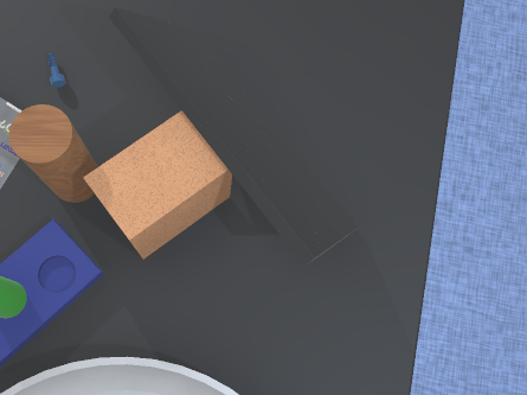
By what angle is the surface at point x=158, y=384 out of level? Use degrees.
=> 31°
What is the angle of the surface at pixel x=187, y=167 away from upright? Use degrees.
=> 90°
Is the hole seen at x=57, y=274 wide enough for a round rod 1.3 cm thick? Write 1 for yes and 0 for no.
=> 1
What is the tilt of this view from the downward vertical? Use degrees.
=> 18°
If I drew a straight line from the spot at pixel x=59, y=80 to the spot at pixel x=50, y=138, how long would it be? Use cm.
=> 9.6 cm
